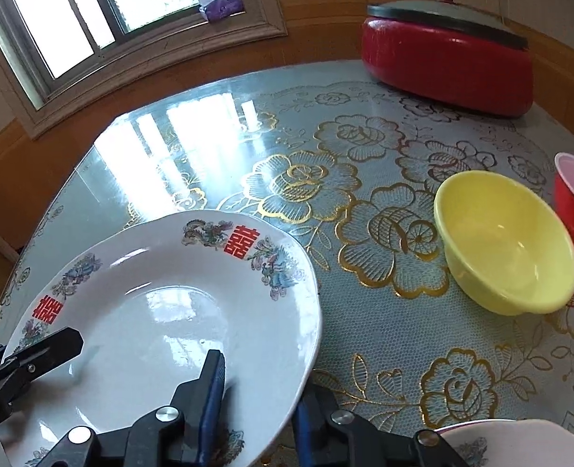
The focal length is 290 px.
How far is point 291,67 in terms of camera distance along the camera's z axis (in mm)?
564

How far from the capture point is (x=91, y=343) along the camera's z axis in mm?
144

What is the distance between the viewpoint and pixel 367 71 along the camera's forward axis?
49.4 centimetres

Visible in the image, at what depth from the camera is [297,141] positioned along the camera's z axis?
1.067ft

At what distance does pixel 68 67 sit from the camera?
1017 mm

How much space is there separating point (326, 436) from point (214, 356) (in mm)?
56

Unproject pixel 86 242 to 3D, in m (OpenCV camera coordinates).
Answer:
(-0.226, 0.002, 0.275)

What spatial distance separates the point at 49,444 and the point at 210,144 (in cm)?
35.9

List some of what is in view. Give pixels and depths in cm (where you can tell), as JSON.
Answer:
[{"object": "window", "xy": [86, 14]}, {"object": "white plate", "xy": [166, 312], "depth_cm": 15.3}]

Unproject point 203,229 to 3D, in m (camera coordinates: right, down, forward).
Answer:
(-0.047, -0.003, 0.163)

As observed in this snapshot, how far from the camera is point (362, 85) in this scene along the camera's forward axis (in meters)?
0.436

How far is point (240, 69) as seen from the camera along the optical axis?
114.0cm

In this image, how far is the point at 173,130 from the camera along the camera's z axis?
0.430 m

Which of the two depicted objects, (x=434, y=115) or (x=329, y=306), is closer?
(x=329, y=306)

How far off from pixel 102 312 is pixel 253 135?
0.274 m

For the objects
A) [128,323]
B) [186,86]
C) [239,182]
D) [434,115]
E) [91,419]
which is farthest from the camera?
[186,86]

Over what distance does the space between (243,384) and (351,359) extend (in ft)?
0.241

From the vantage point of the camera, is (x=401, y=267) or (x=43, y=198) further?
(x=43, y=198)
